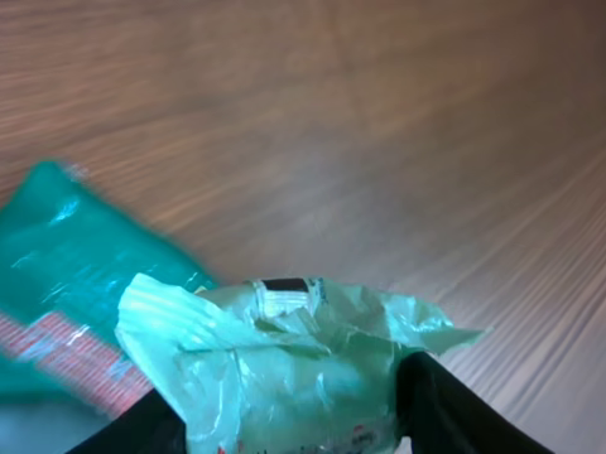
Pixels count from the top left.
So how far away from us is the spot at <419, 394> in this picture? Report lengths in cm. Just the number. -> 7.8
Give the depth of the spot at <481, 134> relative to the camera. Report lengths in cm. Just the number. -> 33.0
How far apart are the spot at <267, 213> and the spot at <419, 394> in real space, point to point? Report lengths in cm. Just the number. -> 15.9
